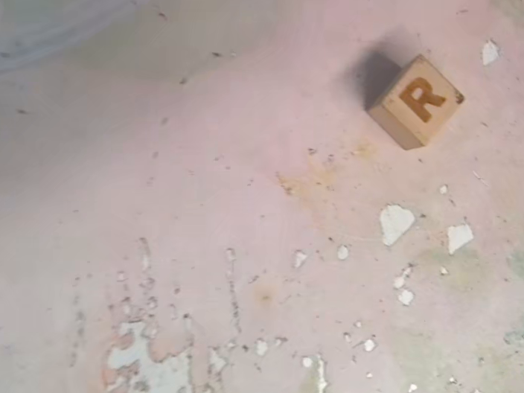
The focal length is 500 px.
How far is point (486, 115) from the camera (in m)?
0.267
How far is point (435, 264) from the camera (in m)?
0.266
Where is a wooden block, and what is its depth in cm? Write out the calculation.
Location: (414, 109)
Edge pixels: (393, 82), (441, 129)
Size in pixels = √((441 - 393)² + (129 - 82)²) = 67 px
Physical size ≈ 3.1 cm
Depth = focal length · physical size / size in pixels = 500 · 3.1 / 67 = 23.1 cm
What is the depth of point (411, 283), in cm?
26.6
